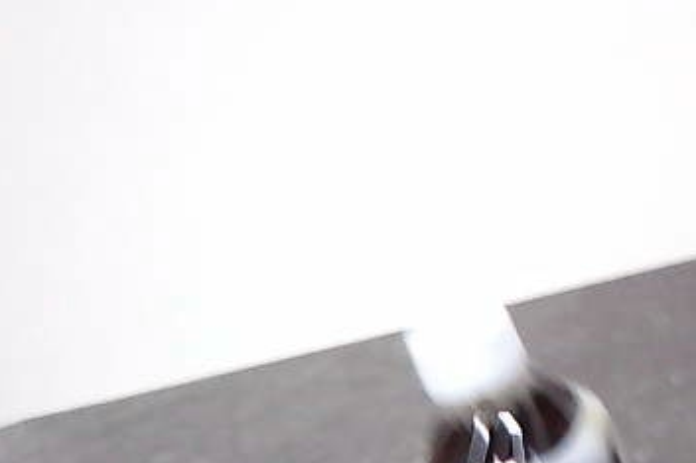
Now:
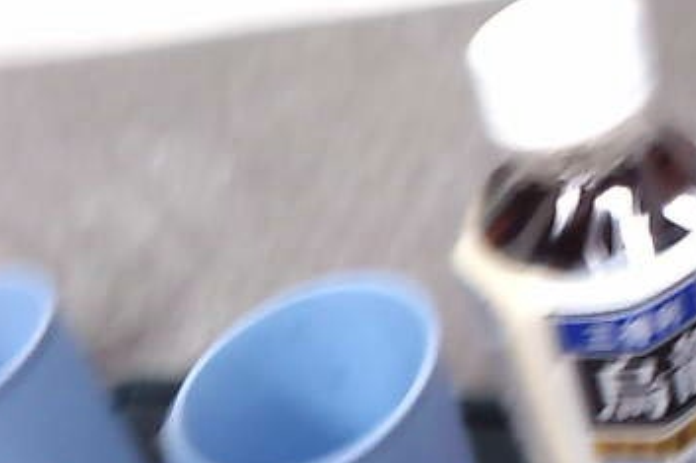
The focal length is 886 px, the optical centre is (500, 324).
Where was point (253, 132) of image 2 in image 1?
[263, 448]
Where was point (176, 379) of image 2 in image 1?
out of view
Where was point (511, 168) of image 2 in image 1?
[446, 421]
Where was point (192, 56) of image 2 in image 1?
[209, 391]
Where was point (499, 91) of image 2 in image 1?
[432, 370]
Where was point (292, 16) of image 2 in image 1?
[296, 349]
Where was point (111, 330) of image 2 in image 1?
out of view
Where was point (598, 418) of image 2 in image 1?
out of view
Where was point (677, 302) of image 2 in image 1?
out of view
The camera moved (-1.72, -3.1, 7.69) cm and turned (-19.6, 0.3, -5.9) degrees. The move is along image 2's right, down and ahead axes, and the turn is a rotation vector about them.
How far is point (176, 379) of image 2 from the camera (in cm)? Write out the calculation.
In image 1: out of view, so can't triangulate
Estimated depth ~ 46.0 cm
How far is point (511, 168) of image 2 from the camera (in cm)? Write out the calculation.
In image 1: (446, 421)
Lens distortion: small
With the camera's turn undone = (446, 421) rotated by (19.6, -0.3, 5.9) degrees = (446, 108)
Disparity in x = 446 - 511 = -65 px
Pixels from centre = 446 - 500 = -54 px
Depth = (focal length * move right - pixels from centre * move ahead) / disparity = (886 * (-1.72) - (-54) * 7.69) / (-65) = (-1523.92 - (-415.26)) / (-65) = -1108.66 / (-65) = 17.1 cm
